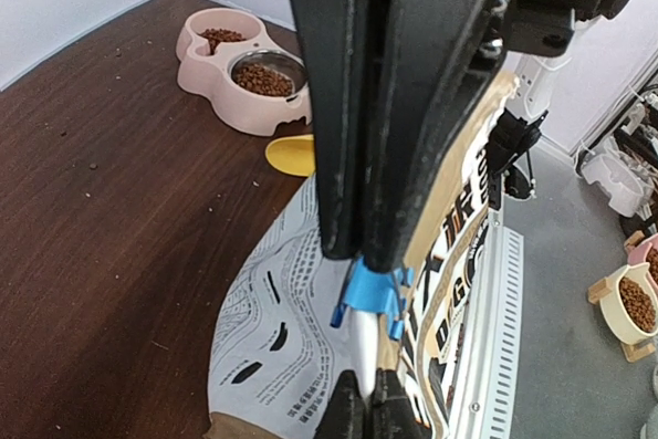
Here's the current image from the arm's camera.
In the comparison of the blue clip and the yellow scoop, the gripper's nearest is the blue clip.
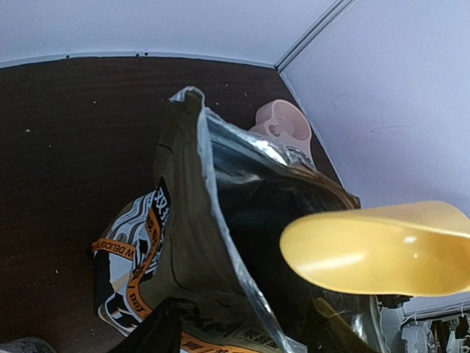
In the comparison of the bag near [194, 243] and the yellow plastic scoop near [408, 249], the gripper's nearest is the bag.
